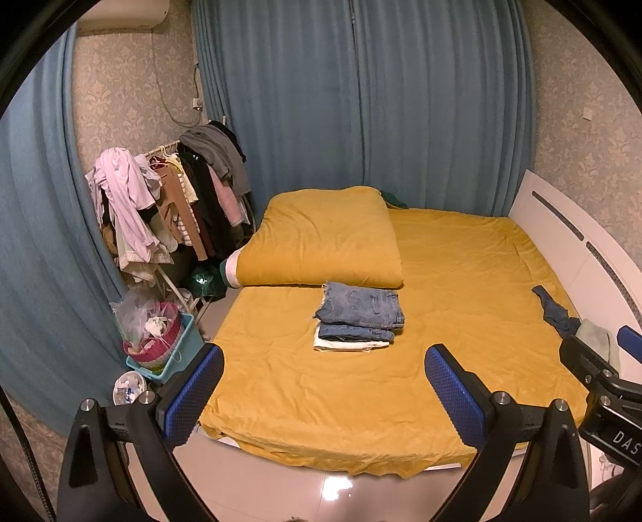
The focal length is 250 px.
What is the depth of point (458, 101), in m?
1.285
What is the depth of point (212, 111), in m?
1.643
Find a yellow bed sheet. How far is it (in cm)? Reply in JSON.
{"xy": [295, 404], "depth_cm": 74.3}
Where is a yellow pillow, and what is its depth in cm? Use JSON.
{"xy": [313, 236], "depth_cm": 128.2}
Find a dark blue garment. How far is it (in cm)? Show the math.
Pixel: (346, 305)
Edge pixels: (323, 302), (401, 309)
Apparent span = √((401 − 323)² + (309 − 302)²) = 78 px
Real span ≈ 30.5 cm
Depth = focal length × real span ÷ apparent span = 250 × 30.5 ÷ 78 = 97.8 cm
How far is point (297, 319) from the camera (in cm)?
104.9
